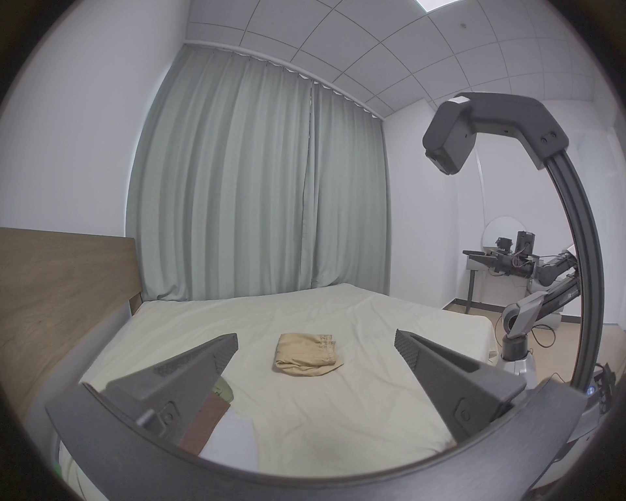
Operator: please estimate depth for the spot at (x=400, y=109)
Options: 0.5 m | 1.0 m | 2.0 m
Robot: 2.0 m
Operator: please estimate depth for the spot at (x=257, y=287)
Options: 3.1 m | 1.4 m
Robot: 1.4 m
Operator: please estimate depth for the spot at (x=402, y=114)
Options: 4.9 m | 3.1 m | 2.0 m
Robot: 2.0 m
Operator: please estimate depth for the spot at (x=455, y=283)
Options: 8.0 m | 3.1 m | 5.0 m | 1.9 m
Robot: 1.9 m
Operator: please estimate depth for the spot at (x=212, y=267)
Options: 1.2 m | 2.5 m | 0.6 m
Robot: 1.2 m
